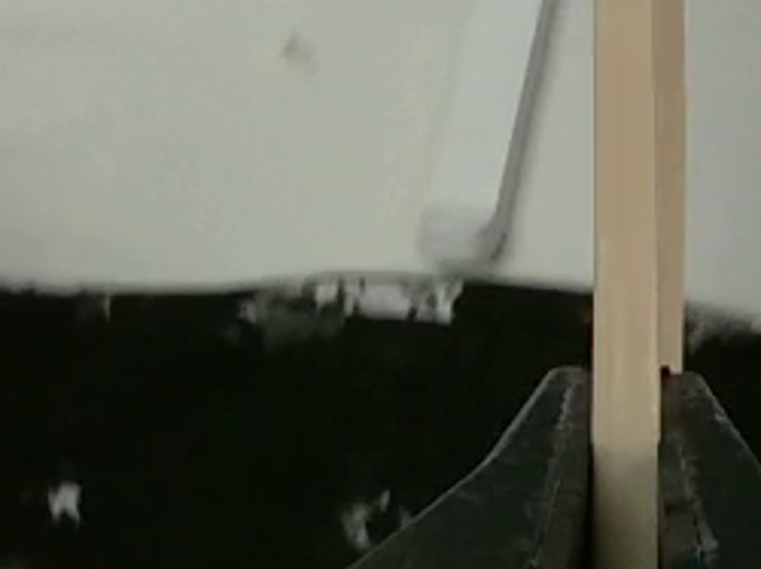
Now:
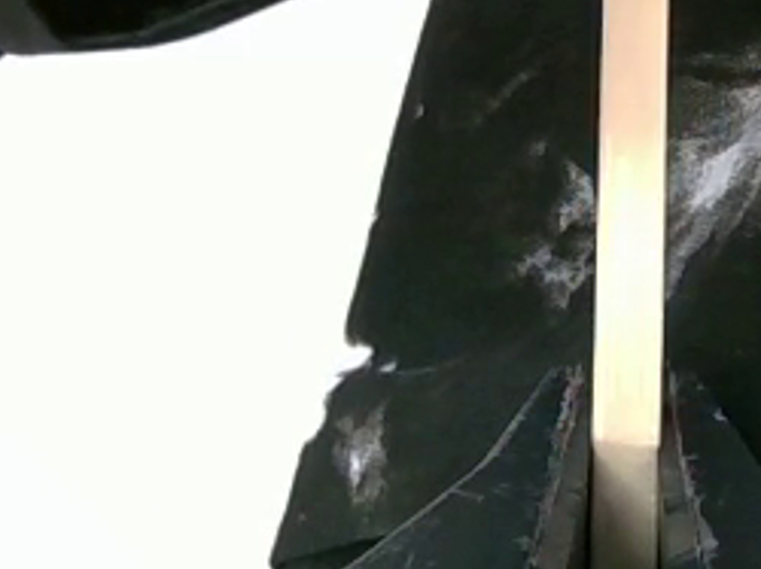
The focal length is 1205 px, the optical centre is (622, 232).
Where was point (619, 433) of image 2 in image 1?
moved
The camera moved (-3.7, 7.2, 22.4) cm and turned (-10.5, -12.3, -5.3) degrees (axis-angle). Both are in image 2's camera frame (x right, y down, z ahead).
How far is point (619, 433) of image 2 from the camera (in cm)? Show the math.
Same point in image 1: it moved, so can't triangulate
Estimated depth ≈ 11.9 cm
